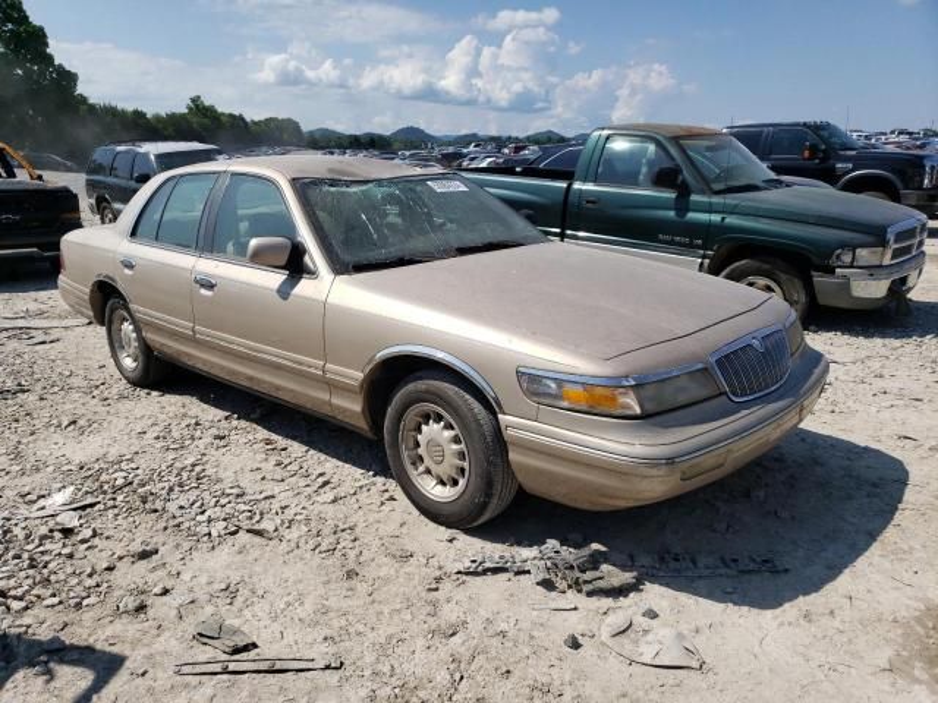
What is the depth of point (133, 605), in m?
3.111
